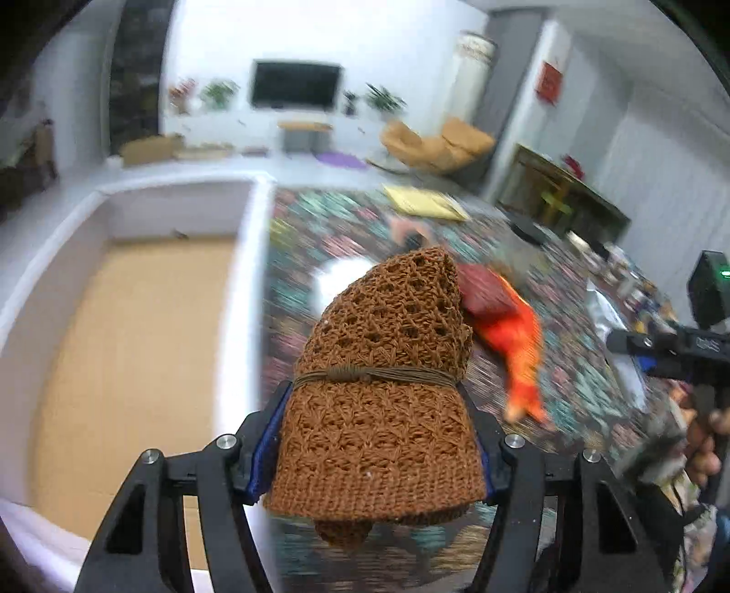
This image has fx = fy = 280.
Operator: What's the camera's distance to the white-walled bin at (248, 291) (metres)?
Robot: About 0.213 metres.
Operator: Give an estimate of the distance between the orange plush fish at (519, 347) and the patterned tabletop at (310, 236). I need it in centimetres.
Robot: Looks like 37.2 centimetres.
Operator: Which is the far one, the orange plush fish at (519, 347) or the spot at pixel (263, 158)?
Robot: The spot at pixel (263, 158) is the more distant one.
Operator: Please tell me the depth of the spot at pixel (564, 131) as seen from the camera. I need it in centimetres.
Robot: Around 195.7 centimetres.
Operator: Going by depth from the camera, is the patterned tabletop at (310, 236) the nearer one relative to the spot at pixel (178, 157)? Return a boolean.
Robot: true
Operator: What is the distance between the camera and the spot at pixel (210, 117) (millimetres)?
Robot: The depth is 1965 millimetres.
